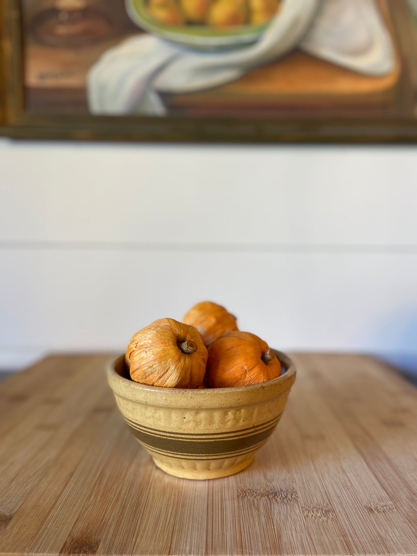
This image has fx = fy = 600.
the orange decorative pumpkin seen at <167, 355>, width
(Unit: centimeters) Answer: In reality, the orange decorative pumpkin seen at <167, 355> is 6.6 cm wide.
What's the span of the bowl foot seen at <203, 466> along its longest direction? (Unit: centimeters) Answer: Based on the photo, the length of the bowl foot seen at <203, 466> is estimated at 7.9 cm.
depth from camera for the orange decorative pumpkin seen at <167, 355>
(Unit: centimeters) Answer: Measured from the camera, the orange decorative pumpkin seen at <167, 355> is 48.2 cm away.
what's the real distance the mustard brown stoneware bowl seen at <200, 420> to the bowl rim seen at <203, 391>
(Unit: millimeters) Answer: The straight-line distance between the mustard brown stoneware bowl seen at <200, 420> and the bowl rim seen at <203, 391> is 26 mm.
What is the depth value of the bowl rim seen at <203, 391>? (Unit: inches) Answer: The estimated depth of the bowl rim seen at <203, 391> from the camera is 18.6 in.
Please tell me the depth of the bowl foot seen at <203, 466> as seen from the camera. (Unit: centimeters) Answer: The range from the camera to the bowl foot seen at <203, 466> is 50.6 cm.
